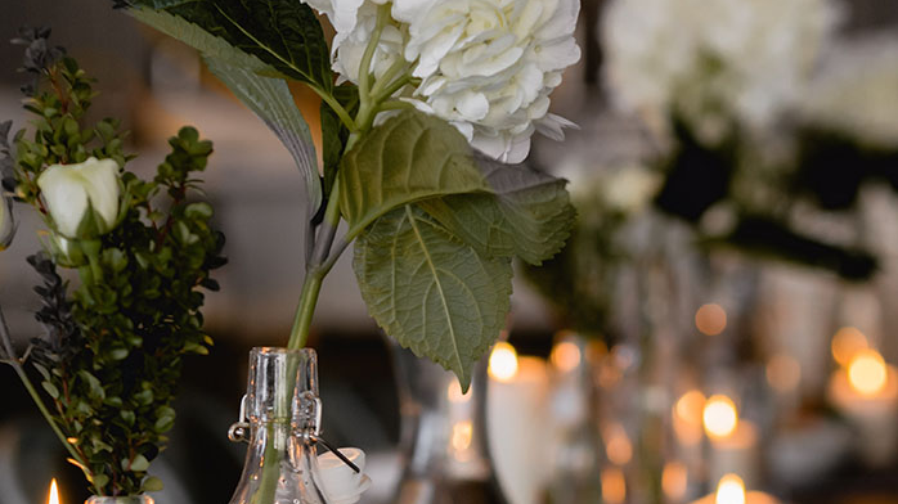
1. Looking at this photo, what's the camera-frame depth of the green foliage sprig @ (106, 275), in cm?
152.2 centimeters.
